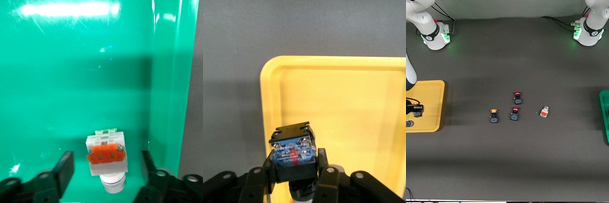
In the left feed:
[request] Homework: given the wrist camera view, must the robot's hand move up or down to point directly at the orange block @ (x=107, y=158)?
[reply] up
